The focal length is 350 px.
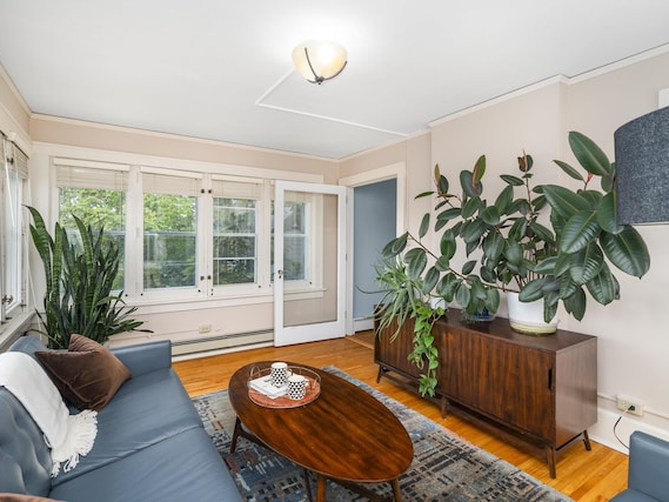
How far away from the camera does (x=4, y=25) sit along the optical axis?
188 centimetres

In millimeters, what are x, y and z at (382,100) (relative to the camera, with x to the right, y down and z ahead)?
(397, -1249, 2946)

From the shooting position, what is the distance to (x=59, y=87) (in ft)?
8.65

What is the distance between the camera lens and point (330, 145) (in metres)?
4.27

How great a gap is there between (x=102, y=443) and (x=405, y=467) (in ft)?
4.48

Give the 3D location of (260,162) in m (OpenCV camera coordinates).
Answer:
(-0.93, -1.10, 4.36)

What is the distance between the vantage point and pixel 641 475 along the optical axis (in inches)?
56.6

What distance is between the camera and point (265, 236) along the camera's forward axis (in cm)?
441

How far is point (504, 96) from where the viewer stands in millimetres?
2842

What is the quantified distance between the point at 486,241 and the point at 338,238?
99.8 inches

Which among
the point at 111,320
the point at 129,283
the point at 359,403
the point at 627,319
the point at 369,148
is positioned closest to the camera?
the point at 359,403

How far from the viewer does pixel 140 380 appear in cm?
228

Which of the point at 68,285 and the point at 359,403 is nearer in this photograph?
the point at 359,403

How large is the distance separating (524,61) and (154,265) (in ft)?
12.4

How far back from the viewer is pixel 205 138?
3.94 m

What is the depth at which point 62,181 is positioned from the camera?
3288mm

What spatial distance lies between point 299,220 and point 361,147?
1.22 metres

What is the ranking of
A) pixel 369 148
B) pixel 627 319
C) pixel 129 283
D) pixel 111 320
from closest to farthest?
pixel 627 319, pixel 111 320, pixel 129 283, pixel 369 148

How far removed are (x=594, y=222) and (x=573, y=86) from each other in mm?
1896

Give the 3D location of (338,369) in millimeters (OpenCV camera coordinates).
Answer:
(33, 1240, 3686)

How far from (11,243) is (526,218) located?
3971 millimetres

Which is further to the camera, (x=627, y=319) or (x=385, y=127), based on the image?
(x=385, y=127)

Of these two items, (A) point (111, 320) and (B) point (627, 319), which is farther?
(A) point (111, 320)
